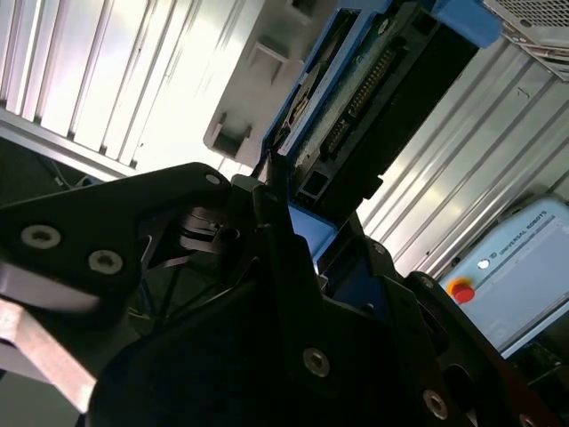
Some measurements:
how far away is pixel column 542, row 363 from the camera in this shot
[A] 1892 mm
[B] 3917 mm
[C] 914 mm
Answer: [A] 1892 mm
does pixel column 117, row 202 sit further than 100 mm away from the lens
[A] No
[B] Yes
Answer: [A] No
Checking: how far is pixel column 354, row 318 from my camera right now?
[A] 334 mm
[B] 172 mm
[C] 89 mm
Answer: [C] 89 mm
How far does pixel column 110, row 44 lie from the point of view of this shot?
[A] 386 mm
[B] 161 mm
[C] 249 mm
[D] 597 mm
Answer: [A] 386 mm
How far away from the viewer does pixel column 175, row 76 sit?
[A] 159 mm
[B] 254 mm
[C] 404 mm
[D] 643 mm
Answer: [C] 404 mm
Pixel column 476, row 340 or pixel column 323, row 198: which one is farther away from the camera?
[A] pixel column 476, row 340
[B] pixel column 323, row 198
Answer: [B] pixel column 323, row 198
